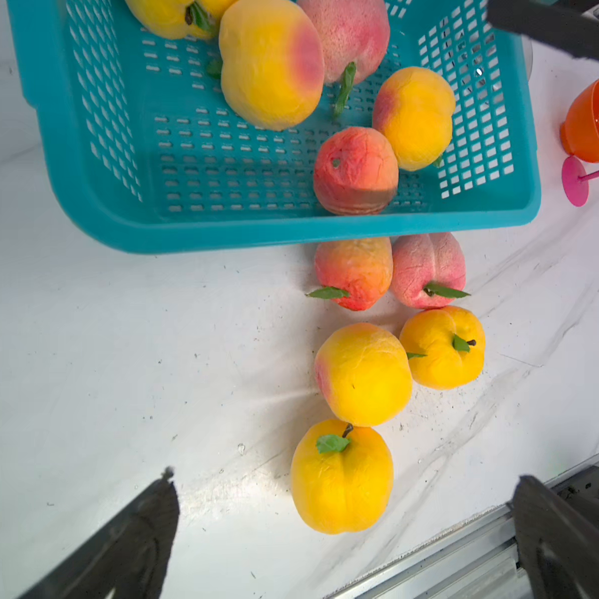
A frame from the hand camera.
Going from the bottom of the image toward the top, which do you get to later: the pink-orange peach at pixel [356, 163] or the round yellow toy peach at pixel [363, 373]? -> the pink-orange peach
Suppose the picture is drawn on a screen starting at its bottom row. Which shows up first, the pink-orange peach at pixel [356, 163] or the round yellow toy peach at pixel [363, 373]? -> the round yellow toy peach
